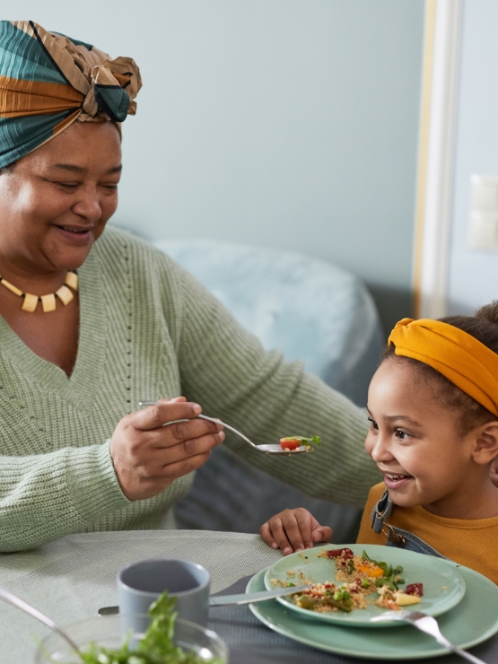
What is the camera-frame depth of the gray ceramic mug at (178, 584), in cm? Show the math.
Opposite edges: (117, 591), (209, 591)
Real size across the line of sight ≈ 8.7 cm
Apparent size = 209 - 117 = 92 px
Focal length ≈ 840 px
Distance = focal length * real size / apparent size = 840 * 8.7 / 92 = 79.4 cm
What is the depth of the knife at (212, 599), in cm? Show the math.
Opposite edges: (98, 613), (309, 588)
Real size across the line of sight ≈ 21.8 cm
Apparent size = sqrt((309 - 98)^2 + (613 - 588)^2) = 212 px
Distance = focal length * real size / apparent size = 840 * 21.8 / 212 = 86.4 cm
